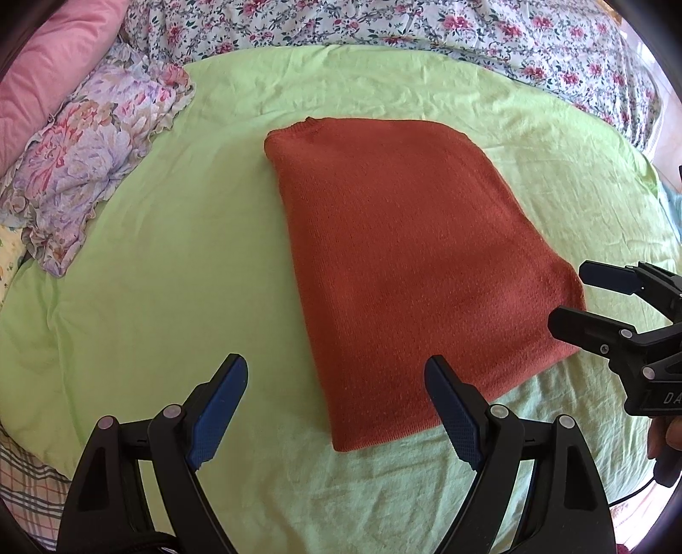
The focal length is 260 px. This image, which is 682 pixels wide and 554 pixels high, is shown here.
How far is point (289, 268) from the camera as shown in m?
0.219

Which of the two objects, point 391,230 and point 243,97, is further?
point 243,97

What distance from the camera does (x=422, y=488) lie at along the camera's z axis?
13.7 cm

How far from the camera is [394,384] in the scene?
0.458 ft

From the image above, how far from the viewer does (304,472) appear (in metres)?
0.147

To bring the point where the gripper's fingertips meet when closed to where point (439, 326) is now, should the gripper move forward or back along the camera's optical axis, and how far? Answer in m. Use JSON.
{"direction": "forward", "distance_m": 0.023}

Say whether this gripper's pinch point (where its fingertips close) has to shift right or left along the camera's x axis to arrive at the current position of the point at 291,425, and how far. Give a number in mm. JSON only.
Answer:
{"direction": "left", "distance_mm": 32}

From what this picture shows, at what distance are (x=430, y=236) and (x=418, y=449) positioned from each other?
154mm

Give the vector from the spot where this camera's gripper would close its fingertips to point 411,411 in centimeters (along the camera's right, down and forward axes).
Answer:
(4.3, 3.8, 0.5)

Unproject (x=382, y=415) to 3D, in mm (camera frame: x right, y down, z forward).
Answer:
(26, 74, 136)

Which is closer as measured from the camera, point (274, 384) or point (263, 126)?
point (274, 384)

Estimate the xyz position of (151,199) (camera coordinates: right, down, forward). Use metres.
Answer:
(-0.246, -0.114, 0.269)

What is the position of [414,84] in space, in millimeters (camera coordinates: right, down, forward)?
(121, -318, 312)

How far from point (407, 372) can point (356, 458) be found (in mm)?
74

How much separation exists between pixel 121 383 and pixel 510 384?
32.3 cm

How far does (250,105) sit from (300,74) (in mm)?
97

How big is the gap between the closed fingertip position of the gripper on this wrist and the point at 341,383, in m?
0.022

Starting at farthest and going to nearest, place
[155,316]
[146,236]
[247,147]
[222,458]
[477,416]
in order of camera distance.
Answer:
[247,147], [146,236], [155,316], [222,458], [477,416]

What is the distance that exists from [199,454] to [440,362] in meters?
0.093

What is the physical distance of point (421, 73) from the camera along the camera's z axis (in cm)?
30.6

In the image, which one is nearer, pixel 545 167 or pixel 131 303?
pixel 131 303

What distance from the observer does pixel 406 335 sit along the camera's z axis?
0.494ft

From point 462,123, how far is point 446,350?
1.116ft

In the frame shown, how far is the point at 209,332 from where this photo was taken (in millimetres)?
196

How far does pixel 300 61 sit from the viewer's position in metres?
0.319

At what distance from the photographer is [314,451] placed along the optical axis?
155mm

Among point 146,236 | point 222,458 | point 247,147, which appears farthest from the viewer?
point 247,147
